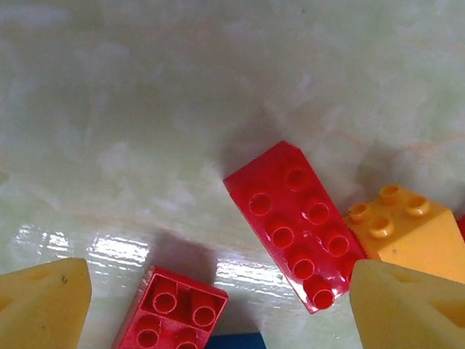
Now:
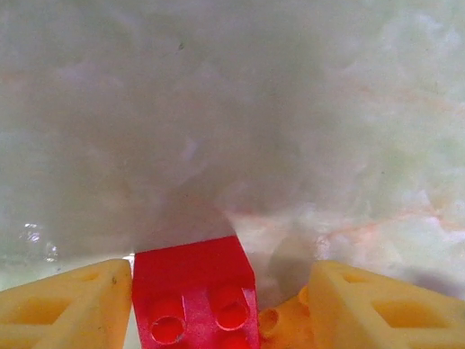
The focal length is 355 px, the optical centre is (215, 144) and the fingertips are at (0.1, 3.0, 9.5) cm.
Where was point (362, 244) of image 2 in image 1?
[424, 160]
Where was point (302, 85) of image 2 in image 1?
[381, 37]
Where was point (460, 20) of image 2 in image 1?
out of view
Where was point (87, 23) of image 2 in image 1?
out of view
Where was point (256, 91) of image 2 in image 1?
[351, 41]
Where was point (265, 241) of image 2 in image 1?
[354, 153]
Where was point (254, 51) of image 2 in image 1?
[349, 14]
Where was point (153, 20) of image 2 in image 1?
out of view
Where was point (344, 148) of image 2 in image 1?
[410, 85]
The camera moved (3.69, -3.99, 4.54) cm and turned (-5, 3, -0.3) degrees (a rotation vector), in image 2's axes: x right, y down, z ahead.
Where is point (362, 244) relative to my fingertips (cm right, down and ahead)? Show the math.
Match in image 1: (424, 160)
Lens distortion: small
With the camera's turn undone = (424, 160) rotated by (5, -3, 0.3) degrees = (400, 130)
Disparity in y = 130 - 244 = -114 px
Pixels from centre = 130 - 144 = -14 px
Depth = (focal length × move down - pixels from centre × move ahead) / disparity = (355 × (-3.99) - (-14) × 4.54) / (-114) = (-1416.45 - (-63.56)) / (-114) = -1352.89 / (-114) = 11.9 cm
Right of the camera = (x - centre x) × depth / focal length = (362 - 215) × 11.9 / 355 = 4.9 cm
Down from the camera = (y - centre y) × depth / focal length = (244 - 144) × 11.9 / 355 = 3.4 cm
From the fingertips = (right, down, depth) - fingertips = (4.9, 3.4, 11.9) - (0.1, 3.0, 9.5) = (4.8, 0.4, 2.4) cm
If I closed now, would that point be between the fingertips? no
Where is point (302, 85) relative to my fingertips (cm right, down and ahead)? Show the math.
Match in image 1: (381, 37)
Lens distortion: small
With the camera's turn undone = (381, 37) rotated by (5, -3, 0.3) degrees = (364, 6)
Disparity in y = 6 - 85 = -79 px
Pixels from centre = 6 - 144 = -138 px
Depth = (focal length × move down - pixels from centre × move ahead) / disparity = (355 × (-3.99) - (-138) × 4.54) / (-79) = (-1416.45 - (-626.52)) / (-79) = -789.93 / (-79) = 10.0 cm
Right of the camera = (x - centre x) × depth / focal length = (302 - 215) × 10.0 / 355 = 2.5 cm
Down from the camera = (y - centre y) × depth / focal length = (85 - 144) × 10.0 / 355 = -1.7 cm
From the fingertips = (right, down, depth) - fingertips = (2.5, -1.7, 10.0) - (0.1, 3.0, 9.5) = (2.4, -4.7, 0.5) cm
If I closed now, would that point be between the fingertips? no
